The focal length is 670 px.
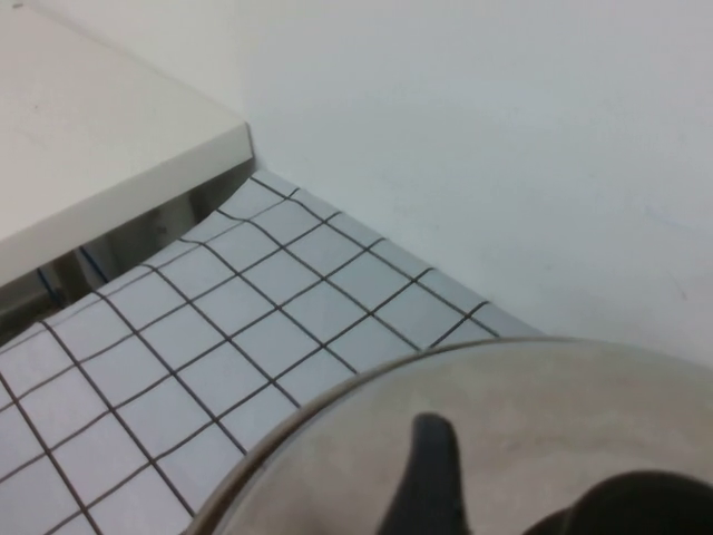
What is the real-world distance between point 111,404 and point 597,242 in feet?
0.976

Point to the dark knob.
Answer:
(631, 507)

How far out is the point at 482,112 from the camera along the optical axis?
0.384 meters

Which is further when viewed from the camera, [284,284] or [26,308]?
[26,308]

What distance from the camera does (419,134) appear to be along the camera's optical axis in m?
0.432

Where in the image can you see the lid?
(523,411)

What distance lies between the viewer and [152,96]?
61.7 centimetres

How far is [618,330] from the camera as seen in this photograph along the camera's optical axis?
0.388m

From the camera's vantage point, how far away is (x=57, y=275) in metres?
0.569

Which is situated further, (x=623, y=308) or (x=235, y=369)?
(x=235, y=369)

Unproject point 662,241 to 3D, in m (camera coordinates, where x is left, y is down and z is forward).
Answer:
(-0.153, -0.020, 0.339)

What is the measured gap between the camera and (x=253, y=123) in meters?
0.578

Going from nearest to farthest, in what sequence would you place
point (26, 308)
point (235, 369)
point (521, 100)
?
point (521, 100), point (235, 369), point (26, 308)

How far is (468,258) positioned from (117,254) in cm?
31.6

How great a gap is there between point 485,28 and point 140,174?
29.7 cm

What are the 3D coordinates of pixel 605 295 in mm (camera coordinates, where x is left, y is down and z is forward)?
(-141, 8, 383)

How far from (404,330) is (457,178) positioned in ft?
0.339

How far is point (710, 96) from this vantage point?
0.944ft

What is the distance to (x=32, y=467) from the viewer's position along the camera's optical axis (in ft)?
1.251
